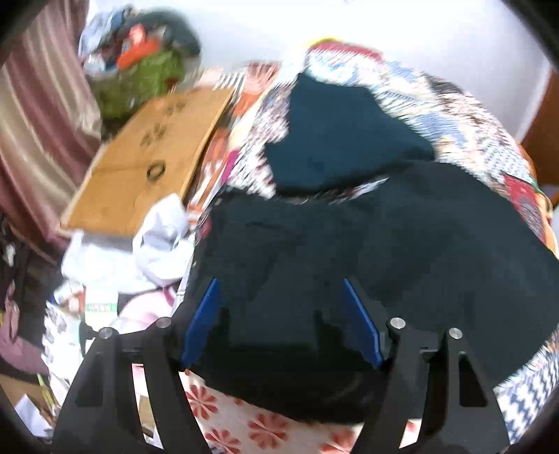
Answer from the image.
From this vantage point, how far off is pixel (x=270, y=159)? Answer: The camera is 30.0 cm from pixel (x=270, y=159).
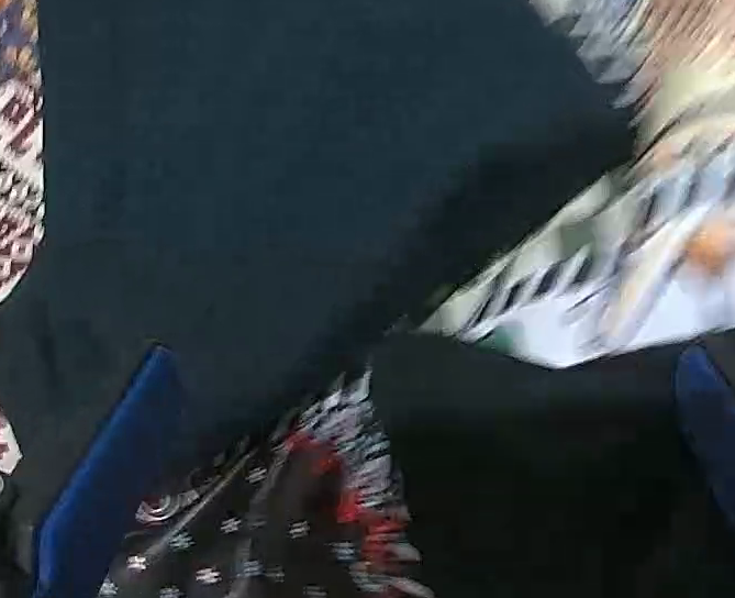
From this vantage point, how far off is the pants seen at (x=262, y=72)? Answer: The camera is 23.9 cm from the pants seen at (x=262, y=72).
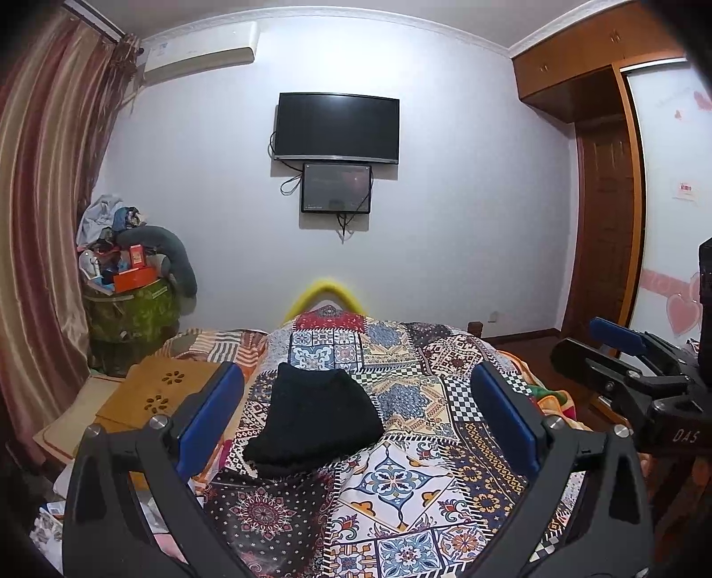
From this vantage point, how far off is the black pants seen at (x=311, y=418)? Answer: The camera is 50.2 cm from the black pants seen at (x=311, y=418).
